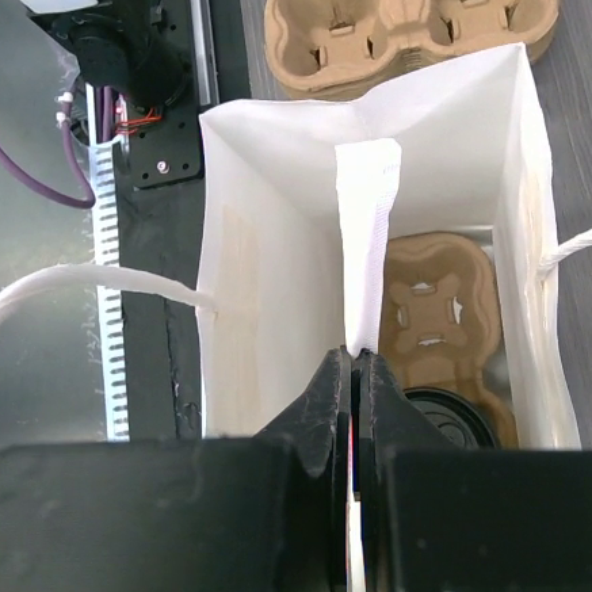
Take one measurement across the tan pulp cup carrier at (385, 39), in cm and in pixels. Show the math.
Physical size ≈ 20.7 cm
Edge pixels: (266, 39), (550, 39)
Size in the image = 550 - 266 = 284 px
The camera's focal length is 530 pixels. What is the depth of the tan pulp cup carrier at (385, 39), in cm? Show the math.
Depth = focal length · physical size / size in the image = 530 · 20.7 / 284 = 38.6 cm
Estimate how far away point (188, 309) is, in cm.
46.2
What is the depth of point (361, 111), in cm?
17.2
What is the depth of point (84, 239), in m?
0.492
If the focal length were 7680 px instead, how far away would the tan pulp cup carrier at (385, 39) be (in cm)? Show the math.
Depth = focal length · physical size / size in the image = 7680 · 20.7 / 284 = 559.8 cm
